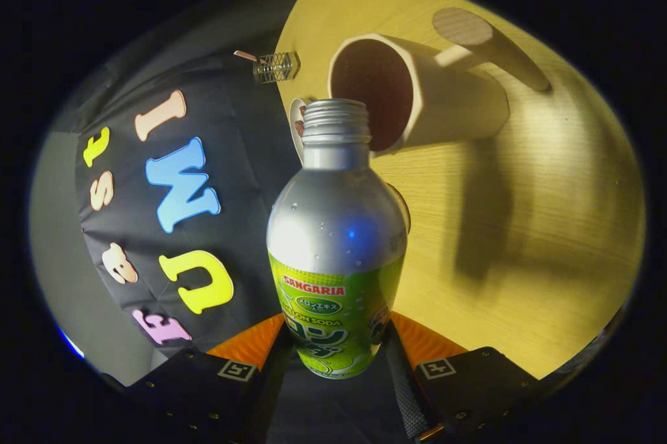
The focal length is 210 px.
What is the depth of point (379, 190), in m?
0.082
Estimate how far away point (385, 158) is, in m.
0.293
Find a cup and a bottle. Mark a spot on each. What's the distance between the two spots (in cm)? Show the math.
Cup: at (436, 102), depth ≈ 7.5 cm
Bottle: at (336, 231), depth ≈ 7.1 cm
Gap in the image plane ≈ 8.6 cm
Depth gap = 7.5 − 7.1 = 0.4 cm
Straight-line distance = √(gap in the image plane² + depth gap²) = √(8.6² + 0.4²) = 8.6 cm
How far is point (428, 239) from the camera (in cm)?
28.7
